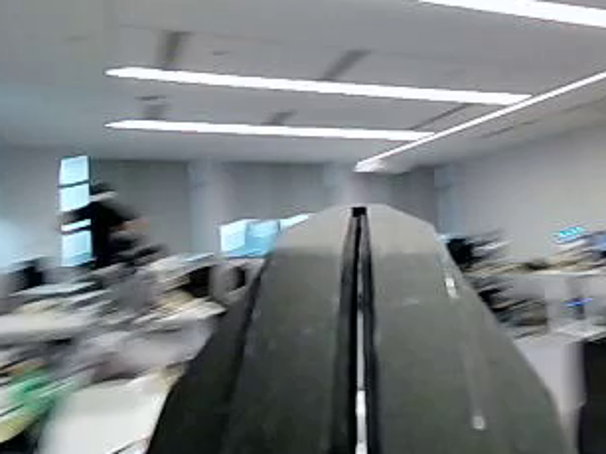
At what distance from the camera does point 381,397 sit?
59mm

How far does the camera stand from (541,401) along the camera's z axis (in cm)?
6.1

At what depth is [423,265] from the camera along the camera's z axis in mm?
75

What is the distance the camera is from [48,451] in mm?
1184

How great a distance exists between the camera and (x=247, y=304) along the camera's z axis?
74 mm

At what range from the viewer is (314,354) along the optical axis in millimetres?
65

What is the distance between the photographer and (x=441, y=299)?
2.74 inches

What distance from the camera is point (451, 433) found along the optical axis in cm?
5.5
